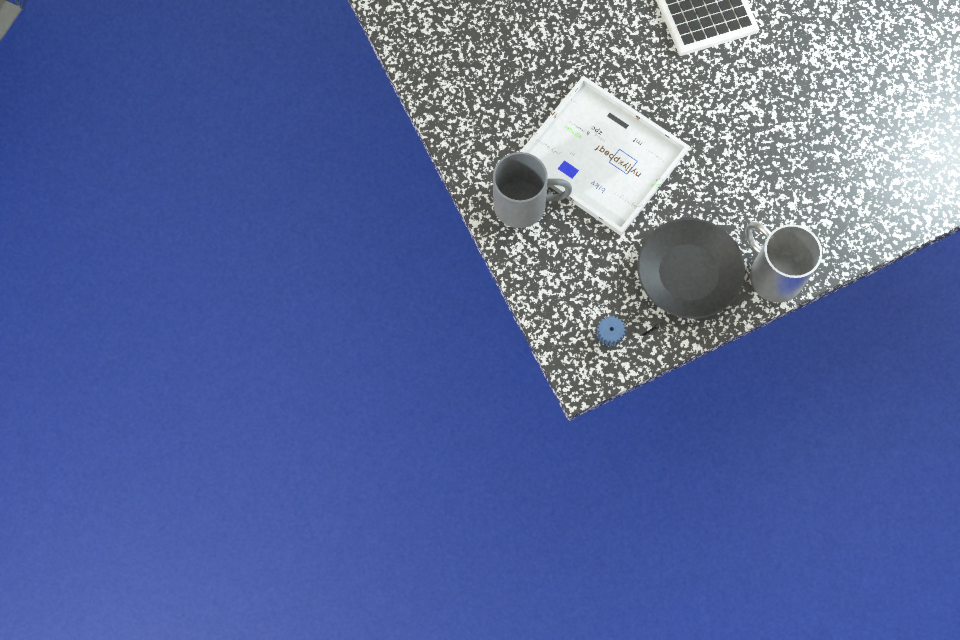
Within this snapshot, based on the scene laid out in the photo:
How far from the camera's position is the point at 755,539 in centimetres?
251.5

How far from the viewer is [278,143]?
111.03 inches

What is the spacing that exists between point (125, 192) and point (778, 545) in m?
1.67

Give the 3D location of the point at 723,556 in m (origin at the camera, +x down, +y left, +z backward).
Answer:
(0.496, -0.511, -2.505)

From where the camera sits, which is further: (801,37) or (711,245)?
(801,37)

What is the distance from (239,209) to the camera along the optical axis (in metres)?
2.77

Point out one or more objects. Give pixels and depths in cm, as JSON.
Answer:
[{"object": "mug", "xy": [787, 257], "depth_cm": 174.1}]

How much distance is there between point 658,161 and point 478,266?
968 mm

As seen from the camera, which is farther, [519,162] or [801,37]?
[801,37]

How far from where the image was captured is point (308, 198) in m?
2.77

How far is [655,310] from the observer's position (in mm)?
1724

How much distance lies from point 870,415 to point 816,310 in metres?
0.26

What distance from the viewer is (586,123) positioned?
1.81 m

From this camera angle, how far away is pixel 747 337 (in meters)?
2.65

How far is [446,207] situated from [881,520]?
1176mm

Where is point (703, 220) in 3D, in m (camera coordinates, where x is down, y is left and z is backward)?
(-0.145, -0.326, -1.741)

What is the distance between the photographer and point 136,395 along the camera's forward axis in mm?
2638
